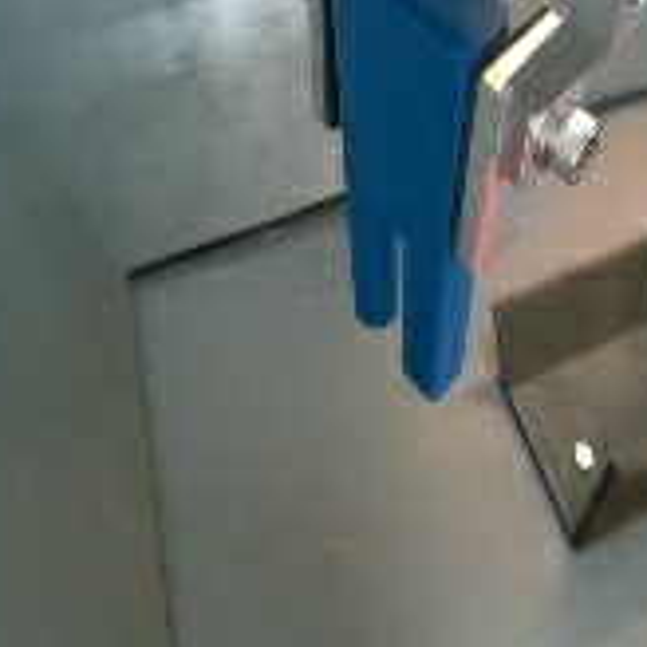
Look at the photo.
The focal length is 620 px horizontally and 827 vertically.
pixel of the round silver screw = (570, 151)
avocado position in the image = no avocado in this image
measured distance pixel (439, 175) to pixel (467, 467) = 24.8 cm
